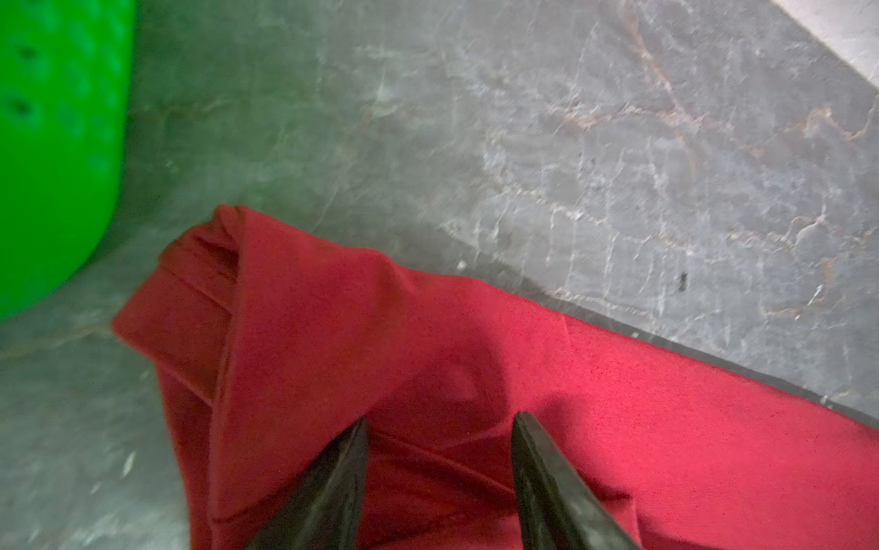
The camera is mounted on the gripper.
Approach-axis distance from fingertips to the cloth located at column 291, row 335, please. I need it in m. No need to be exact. 0.01 meters
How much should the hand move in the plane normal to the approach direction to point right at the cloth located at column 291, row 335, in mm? 41 millimeters to the left and 31 millimeters up
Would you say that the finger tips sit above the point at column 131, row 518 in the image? yes
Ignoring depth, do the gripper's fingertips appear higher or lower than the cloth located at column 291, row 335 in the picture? lower
